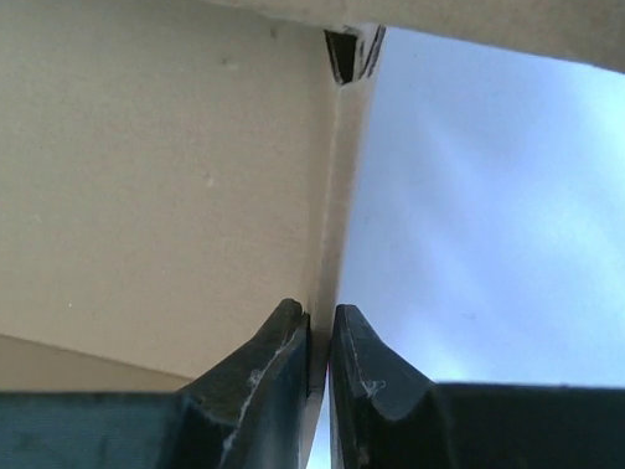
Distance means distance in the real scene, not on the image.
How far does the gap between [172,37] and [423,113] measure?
0.307 ft

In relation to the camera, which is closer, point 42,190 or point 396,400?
point 396,400

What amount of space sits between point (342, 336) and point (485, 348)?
12.6cm

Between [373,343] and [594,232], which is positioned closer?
[373,343]

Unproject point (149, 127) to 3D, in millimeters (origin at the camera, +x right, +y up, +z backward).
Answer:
(-62, 40, -186)

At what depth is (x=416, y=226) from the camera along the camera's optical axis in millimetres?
198

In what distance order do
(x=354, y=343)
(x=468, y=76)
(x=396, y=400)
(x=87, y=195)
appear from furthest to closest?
(x=87, y=195) → (x=468, y=76) → (x=354, y=343) → (x=396, y=400)

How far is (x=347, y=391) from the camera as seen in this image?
0.08 m

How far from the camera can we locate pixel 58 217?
21.2 centimetres

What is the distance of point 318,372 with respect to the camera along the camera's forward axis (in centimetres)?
12.8

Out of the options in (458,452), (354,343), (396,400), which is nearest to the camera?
(458,452)

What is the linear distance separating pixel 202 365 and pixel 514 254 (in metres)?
0.15

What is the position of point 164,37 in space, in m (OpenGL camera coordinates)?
(-0.051, 0.068, -0.172)

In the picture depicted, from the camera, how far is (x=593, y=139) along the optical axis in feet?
0.57

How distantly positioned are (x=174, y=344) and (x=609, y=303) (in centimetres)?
19.0

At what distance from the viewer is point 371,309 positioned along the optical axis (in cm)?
21.4

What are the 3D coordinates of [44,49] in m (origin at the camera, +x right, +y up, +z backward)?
(-0.099, 0.068, -0.182)

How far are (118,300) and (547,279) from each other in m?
0.19

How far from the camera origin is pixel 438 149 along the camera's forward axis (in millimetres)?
186

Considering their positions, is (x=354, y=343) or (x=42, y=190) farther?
(x=42, y=190)

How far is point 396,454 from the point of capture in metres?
0.04

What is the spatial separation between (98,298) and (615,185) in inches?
8.76

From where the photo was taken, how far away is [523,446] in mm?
30
